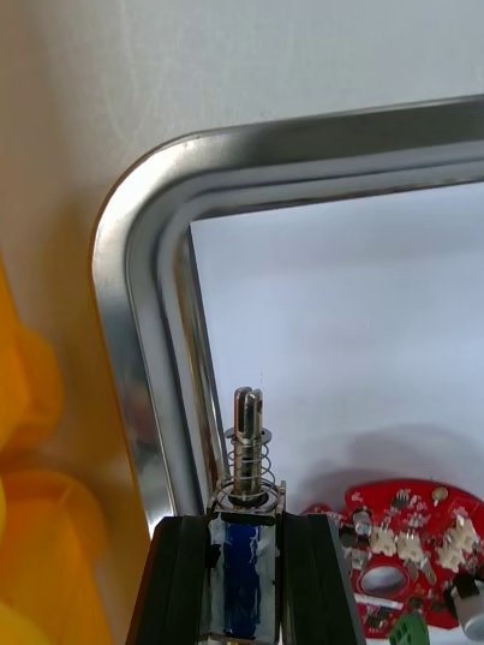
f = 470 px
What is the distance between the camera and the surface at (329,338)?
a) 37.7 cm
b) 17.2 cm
b
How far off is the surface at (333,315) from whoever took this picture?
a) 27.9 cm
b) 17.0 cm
b
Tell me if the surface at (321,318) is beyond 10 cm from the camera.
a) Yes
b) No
a
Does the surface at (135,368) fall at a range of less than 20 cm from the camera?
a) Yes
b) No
a
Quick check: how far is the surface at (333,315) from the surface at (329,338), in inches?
0.3 in
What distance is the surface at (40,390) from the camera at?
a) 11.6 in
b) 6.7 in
b
